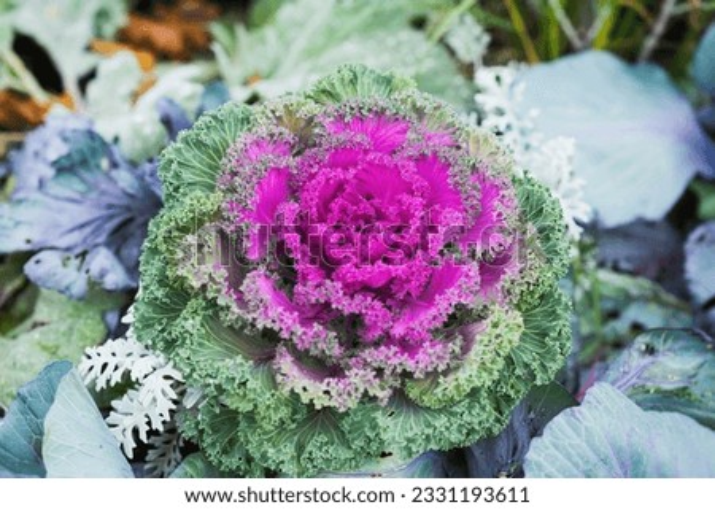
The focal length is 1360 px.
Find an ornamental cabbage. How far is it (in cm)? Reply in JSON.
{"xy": [350, 278], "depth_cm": 91.4}
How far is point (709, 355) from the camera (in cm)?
109.0
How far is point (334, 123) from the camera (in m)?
0.972
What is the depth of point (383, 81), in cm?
102.3
